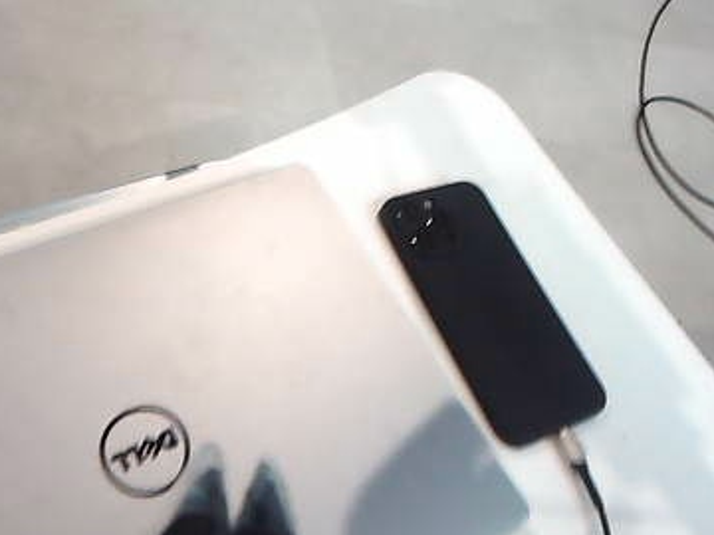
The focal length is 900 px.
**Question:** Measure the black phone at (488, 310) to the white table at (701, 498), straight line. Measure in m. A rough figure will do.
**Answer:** 0.16 m

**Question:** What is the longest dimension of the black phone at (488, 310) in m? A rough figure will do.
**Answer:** 0.16 m

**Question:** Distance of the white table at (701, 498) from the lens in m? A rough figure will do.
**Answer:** 0.52 m

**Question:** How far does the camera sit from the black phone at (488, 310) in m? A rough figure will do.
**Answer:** 0.53 m

